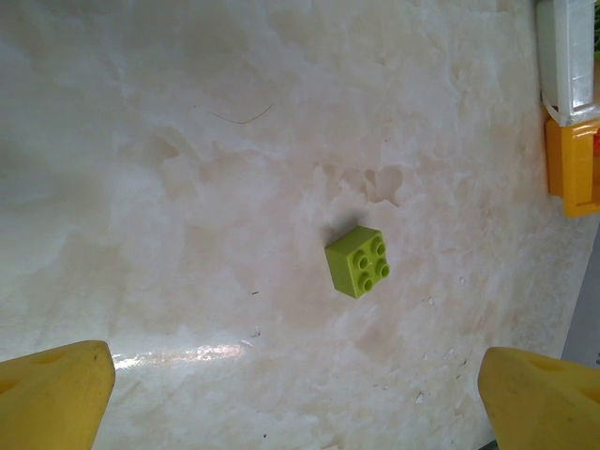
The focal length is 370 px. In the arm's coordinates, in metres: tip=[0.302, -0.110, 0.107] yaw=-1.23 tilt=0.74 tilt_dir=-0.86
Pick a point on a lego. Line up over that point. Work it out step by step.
Lego: pixel (357, 262)
Spot straight below the gripper: (161, 270)
Offset right in the image ≈ 0.103 m
Offset up in the image ≈ -0.010 m (measured in the arm's xy plane; from this camera angle, the point appears above the landing spot)
Image right, in the arm's axes = (cos(yaw), sin(yaw)) = (cos(-1.23), sin(-1.23)) = (0.334, -0.942)
Image up, in the arm's axes = (-sin(yaw), cos(yaw)) = (0.942, 0.334)
Move = offset right * image right + offset up * image up = 0.103 * (0.334, -0.942) + (-0.010) * (0.942, 0.334) = (0.025, -0.100) m
Target = tip + move = (0.302, -0.110) + (0.025, -0.100) = (0.327, -0.210) m
Distance to move = sqrt(0.025^2 + (-0.100)^2) = 0.103 m
Lined up before moving (within 0.02 m)? 0.103 >= 0.02, so no
